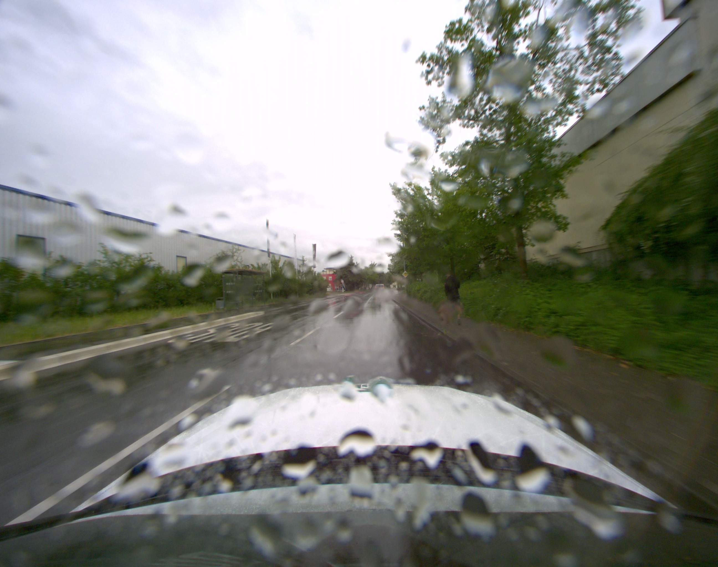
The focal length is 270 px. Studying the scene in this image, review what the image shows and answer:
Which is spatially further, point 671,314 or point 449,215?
point 449,215

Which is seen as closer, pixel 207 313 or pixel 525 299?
pixel 525 299

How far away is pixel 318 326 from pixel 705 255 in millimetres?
9863

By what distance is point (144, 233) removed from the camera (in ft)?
57.5

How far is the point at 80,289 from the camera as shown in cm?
1057

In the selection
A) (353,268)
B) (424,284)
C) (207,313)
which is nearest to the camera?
(207,313)

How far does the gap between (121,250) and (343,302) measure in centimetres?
5497

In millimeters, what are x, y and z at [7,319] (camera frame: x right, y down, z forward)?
(-12276, 1272, 9243)

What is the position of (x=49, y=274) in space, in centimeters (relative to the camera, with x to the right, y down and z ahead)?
(-1498, -33, 1281)

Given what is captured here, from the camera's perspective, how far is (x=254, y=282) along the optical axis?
20.8 metres

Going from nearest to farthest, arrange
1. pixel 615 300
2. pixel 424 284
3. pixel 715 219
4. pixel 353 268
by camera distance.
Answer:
1. pixel 715 219
2. pixel 615 300
3. pixel 424 284
4. pixel 353 268

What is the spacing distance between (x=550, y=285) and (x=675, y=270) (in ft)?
8.80

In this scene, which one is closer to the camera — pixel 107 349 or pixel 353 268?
pixel 107 349

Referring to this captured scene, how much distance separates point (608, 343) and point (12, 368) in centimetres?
1091

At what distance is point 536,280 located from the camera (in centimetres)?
1062

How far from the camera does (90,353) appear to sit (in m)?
6.44

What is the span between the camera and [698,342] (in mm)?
3617

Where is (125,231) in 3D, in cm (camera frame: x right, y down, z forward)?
(-1453, -304, 1637)

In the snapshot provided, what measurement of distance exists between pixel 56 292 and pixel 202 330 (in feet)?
21.3

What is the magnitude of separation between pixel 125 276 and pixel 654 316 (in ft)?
58.6

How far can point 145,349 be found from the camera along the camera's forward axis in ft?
25.5

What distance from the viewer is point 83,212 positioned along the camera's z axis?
559 inches

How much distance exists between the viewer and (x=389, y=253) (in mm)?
33204
